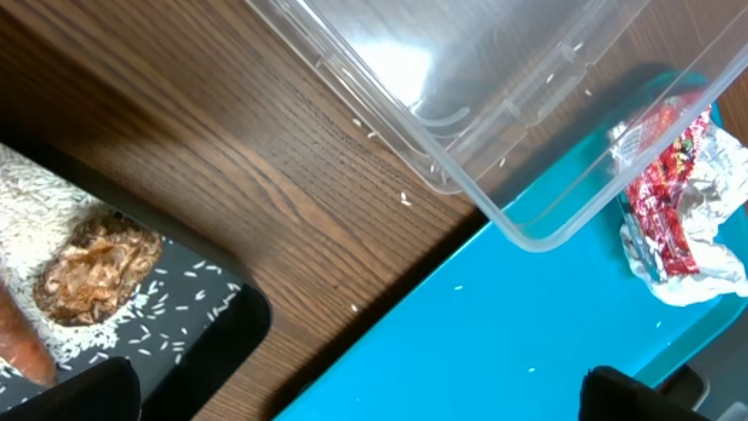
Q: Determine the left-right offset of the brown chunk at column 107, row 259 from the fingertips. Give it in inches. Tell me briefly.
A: 4.7 inches to the left, roughly.
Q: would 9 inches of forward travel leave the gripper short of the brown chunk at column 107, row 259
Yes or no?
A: no
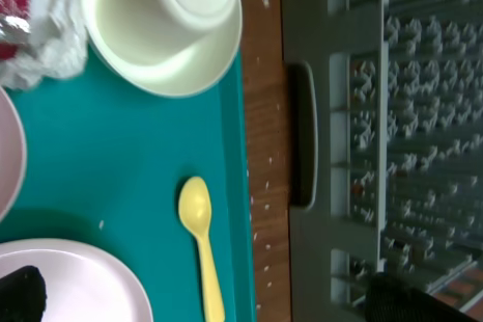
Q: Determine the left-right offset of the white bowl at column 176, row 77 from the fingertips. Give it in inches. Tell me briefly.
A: 0.8 inches to the left, roughly.
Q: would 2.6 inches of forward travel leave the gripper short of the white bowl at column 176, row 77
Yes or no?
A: yes
